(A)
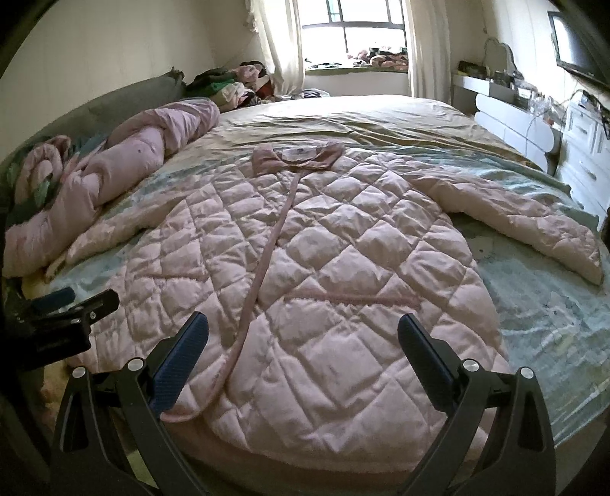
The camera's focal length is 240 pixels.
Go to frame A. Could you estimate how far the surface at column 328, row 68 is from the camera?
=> As far as I can tell, the surface at column 328, row 68 is 212.7 cm from the camera.
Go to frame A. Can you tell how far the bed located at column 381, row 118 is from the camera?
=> The bed located at column 381, row 118 sits 81.5 cm from the camera.
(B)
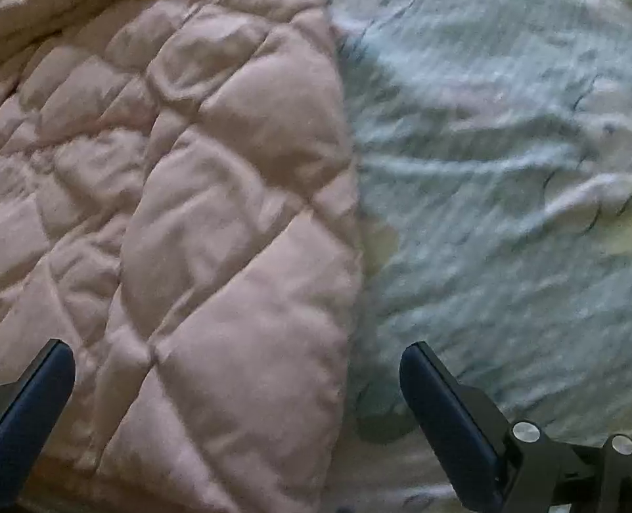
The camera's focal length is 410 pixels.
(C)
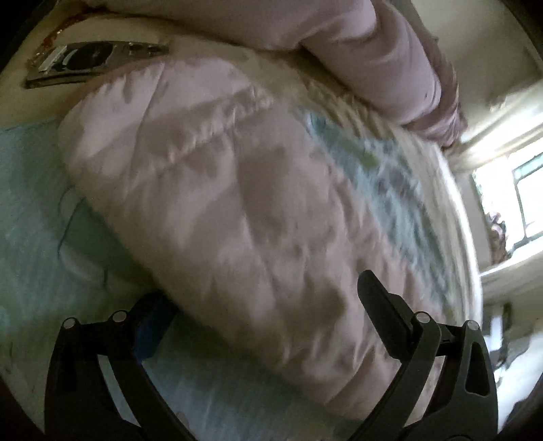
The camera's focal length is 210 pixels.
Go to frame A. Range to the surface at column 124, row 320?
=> The surface at column 124, row 320 is at a depth of 22.5 cm.
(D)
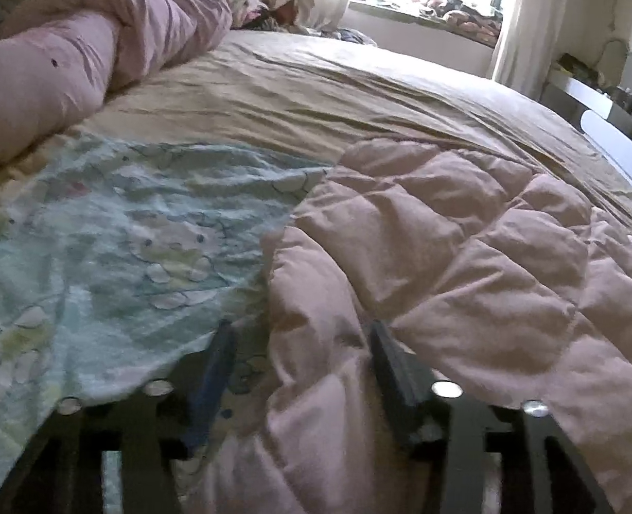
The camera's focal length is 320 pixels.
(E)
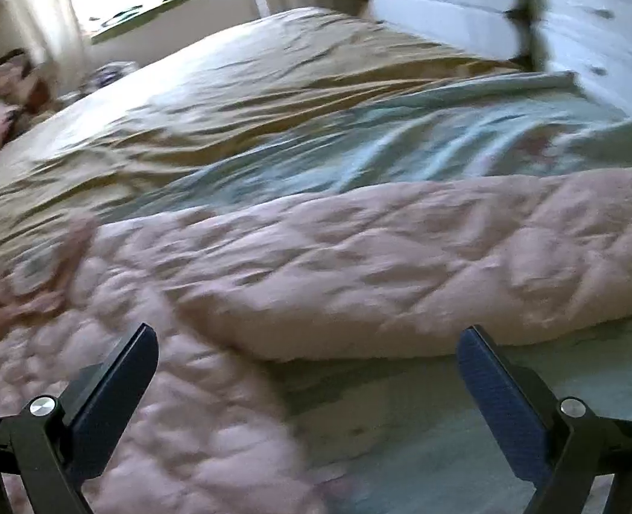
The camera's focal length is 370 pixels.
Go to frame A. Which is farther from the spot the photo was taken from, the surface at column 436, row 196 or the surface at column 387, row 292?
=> Between the surface at column 436, row 196 and the surface at column 387, row 292, the greater distance from the camera belongs to the surface at column 436, row 196.
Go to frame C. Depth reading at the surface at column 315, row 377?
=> Looking through the camera, the surface at column 315, row 377 is about 8.7 cm away.
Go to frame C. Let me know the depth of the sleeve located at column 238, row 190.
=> The camera depth at the sleeve located at column 238, row 190 is 9.7 cm.
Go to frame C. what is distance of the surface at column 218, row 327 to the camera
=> Measured from the camera, the surface at column 218, row 327 is 7.8 cm away.
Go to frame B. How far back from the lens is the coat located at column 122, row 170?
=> As far as I can tell, the coat located at column 122, row 170 is 16.2 cm from the camera.
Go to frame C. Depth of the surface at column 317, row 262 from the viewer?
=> The camera is separated from the surface at column 317, row 262 by 10.7 cm.
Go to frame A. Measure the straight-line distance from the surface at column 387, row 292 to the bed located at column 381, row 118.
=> In the real scene, the surface at column 387, row 292 and the bed located at column 381, row 118 are separated by 86.6 cm, point to point.
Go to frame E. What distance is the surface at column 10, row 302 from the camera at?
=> Measured from the camera, the surface at column 10, row 302 is 36.1 cm away.
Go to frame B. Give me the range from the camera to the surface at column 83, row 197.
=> The distance from the camera to the surface at column 83, row 197 is 15.9 cm.
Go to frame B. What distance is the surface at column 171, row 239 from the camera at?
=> Relative to the camera, the surface at column 171, row 239 sits at a depth of 13.3 cm.
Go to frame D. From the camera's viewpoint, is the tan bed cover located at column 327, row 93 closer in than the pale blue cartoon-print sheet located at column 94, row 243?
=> no
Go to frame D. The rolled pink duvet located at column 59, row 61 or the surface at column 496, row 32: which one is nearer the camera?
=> In the depth comparison of the rolled pink duvet located at column 59, row 61 and the surface at column 496, row 32, the closer one is the rolled pink duvet located at column 59, row 61.
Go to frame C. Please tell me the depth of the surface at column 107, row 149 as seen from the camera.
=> The distance from the camera to the surface at column 107, row 149 is 6.7 cm.
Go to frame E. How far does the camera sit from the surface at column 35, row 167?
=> The camera sees the surface at column 35, row 167 at a depth of 81.4 cm.
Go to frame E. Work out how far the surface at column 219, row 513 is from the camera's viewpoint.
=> The camera is separated from the surface at column 219, row 513 by 16.3 cm.
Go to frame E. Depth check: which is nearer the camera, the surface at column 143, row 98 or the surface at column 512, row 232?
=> Of the two, the surface at column 143, row 98 and the surface at column 512, row 232, the one nearest the camera is the surface at column 512, row 232.
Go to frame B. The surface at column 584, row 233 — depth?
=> In camera coordinates, the surface at column 584, row 233 has a depth of 14.2 cm.
